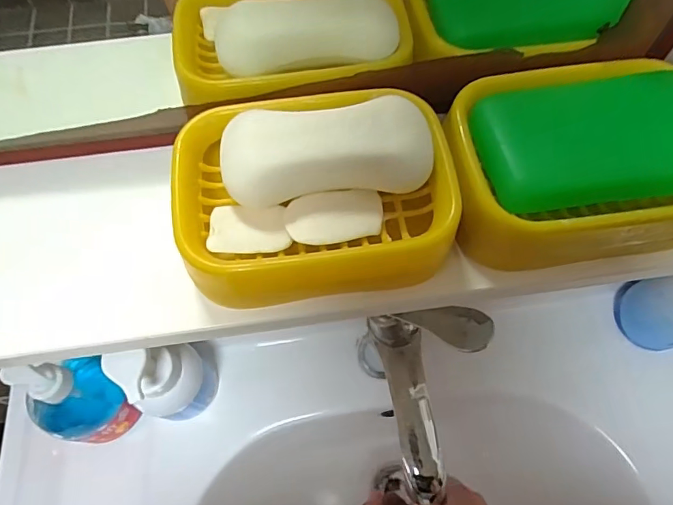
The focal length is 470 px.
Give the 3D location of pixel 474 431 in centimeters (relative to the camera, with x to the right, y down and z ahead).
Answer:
(18.2, 23.6, 62.6)

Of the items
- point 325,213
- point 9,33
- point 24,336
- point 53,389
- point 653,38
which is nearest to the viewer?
point 325,213

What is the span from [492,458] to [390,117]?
55.3cm

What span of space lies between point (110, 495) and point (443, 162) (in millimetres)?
480

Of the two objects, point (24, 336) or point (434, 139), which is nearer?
point (434, 139)

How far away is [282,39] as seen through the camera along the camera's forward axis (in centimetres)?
22.9

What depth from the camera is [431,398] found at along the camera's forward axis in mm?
651

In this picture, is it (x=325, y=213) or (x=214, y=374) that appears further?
(x=214, y=374)

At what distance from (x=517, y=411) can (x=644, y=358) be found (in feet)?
0.507

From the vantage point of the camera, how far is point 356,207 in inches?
8.18

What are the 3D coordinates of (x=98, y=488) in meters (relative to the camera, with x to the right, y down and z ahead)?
(-0.241, 0.238, 0.479)

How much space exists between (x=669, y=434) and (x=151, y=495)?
22.11 inches

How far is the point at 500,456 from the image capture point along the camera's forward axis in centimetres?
60.4

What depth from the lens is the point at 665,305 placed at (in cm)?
45.9

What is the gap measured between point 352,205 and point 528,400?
0.467 m

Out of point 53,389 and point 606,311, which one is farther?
point 606,311

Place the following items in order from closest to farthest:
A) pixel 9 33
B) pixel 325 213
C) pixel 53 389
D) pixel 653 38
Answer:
1. pixel 325 213
2. pixel 653 38
3. pixel 53 389
4. pixel 9 33

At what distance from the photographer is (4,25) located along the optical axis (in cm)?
219.4

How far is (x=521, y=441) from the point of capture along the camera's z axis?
1.907 feet

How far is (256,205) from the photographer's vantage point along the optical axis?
0.653 feet

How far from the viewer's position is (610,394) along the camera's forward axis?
1.770 feet

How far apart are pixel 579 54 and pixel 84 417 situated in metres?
0.500

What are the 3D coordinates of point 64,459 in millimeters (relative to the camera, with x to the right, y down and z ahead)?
(-277, 211, 481)
